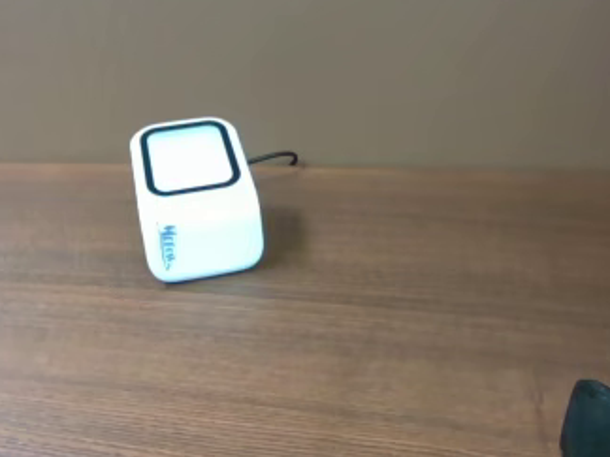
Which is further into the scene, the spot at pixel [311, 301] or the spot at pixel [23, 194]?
The farther one is the spot at pixel [23, 194].
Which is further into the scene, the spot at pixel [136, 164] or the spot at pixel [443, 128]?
The farther one is the spot at pixel [443, 128].
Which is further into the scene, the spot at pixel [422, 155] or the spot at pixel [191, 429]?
The farther one is the spot at pixel [422, 155].
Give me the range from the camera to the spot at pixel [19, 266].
It's about 0.493 m away.
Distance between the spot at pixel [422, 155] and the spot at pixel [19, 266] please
That's roughly 0.390 m.
